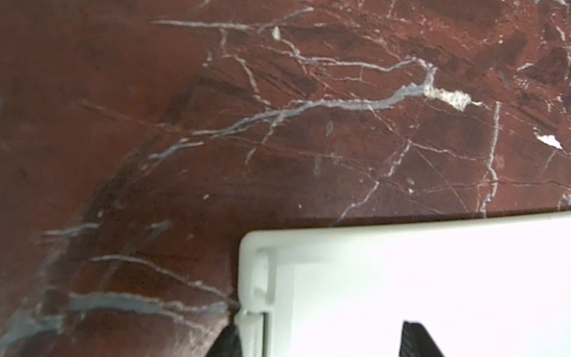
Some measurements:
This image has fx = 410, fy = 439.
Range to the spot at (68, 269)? 110 millimeters.
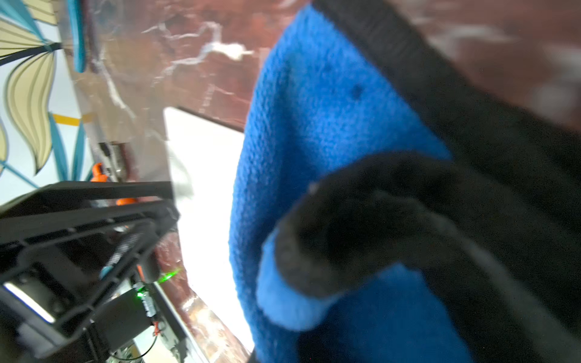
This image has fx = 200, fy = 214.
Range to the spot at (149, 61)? 145 millimeters.
